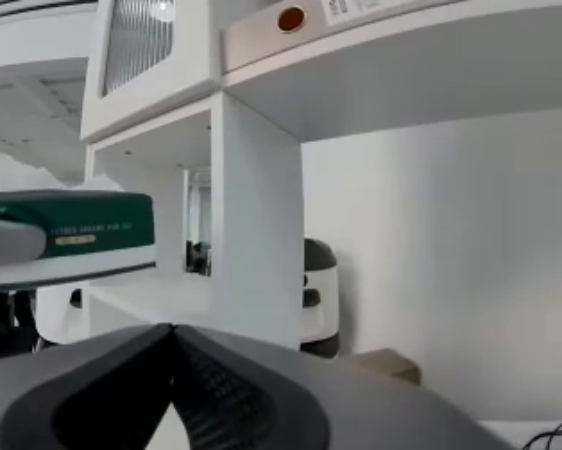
Prompt: What is the depth value of the spot at pixel (34, 110)? Roughly is fine.
Response: 88 inches.

Prompt: Depth ordering question: the pack seen at (76, 226) in front of the spot at pixel (99, 92) relative to the camera?
Response: yes

Prompt: Depth to the spot at pixel (357, 257), please. Roughly is fine.
Response: The spot at pixel (357, 257) sits about 51 inches away.

